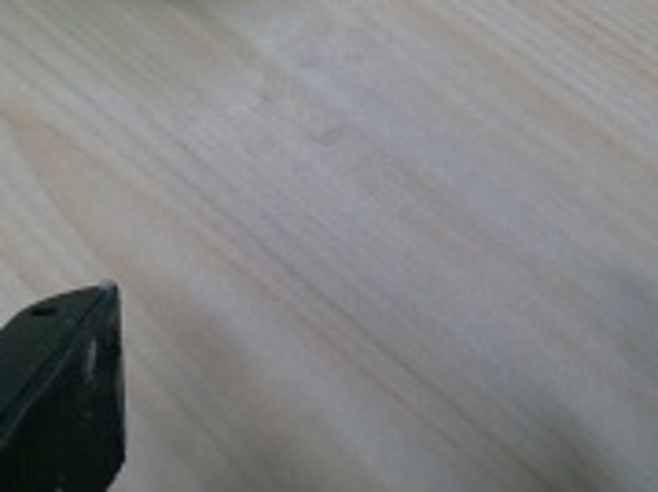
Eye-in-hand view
Prompt: Need the camera-distance difference: pixel x=578, y=189 minus pixel x=9, y=387.
Response: Approximately 6.6 centimeters.

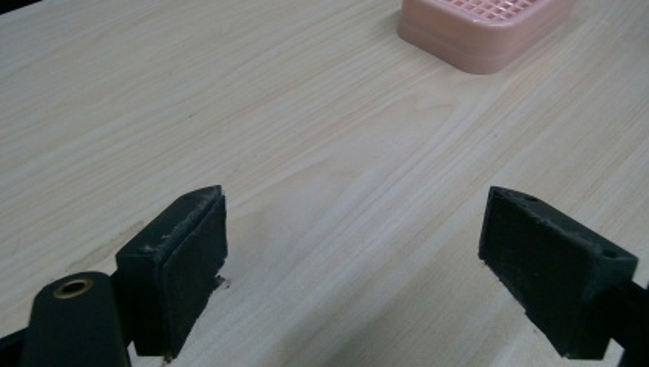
Prompt: Need the camera-distance difference: pixel x=407, y=29 minus pixel x=190, y=224.
Response: Approximately 16.9 centimeters.

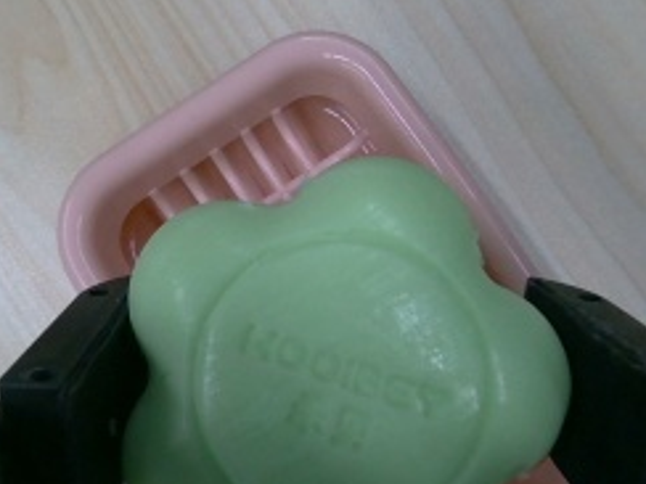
Prompt: Need the camera-distance difference: pixel x=411, y=19 minus pixel x=173, y=284.
Response: Approximately 9.3 centimeters.

